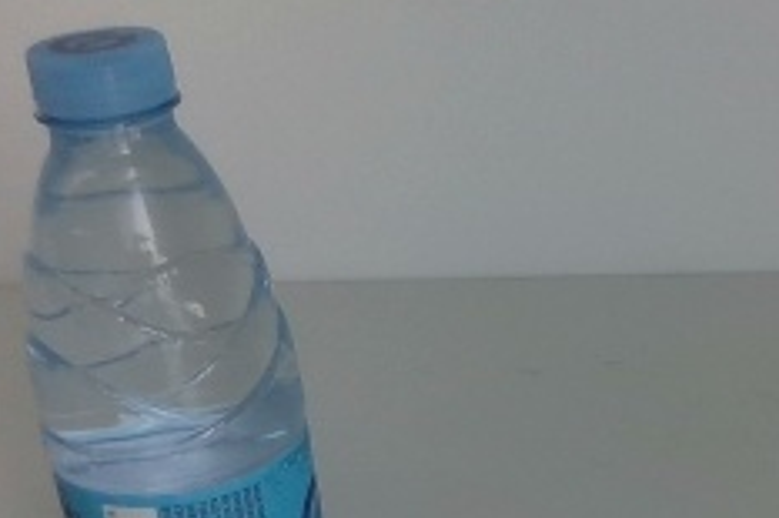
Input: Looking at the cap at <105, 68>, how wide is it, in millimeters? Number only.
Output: 30
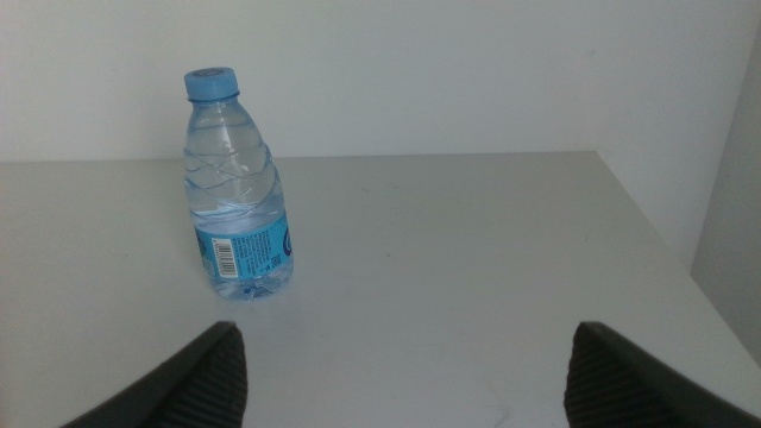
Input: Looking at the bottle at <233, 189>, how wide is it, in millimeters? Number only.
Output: 62
